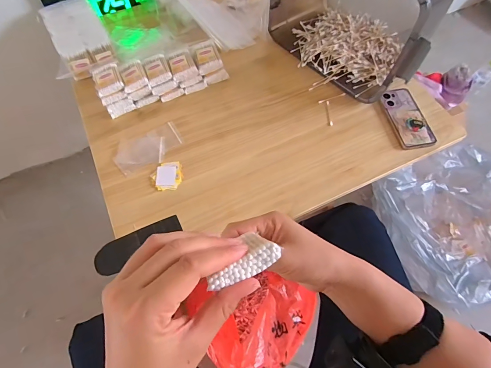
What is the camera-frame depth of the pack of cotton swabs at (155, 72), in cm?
68.9
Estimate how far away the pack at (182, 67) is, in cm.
69.7
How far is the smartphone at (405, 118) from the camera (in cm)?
68.1
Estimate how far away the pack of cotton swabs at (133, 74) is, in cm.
67.8
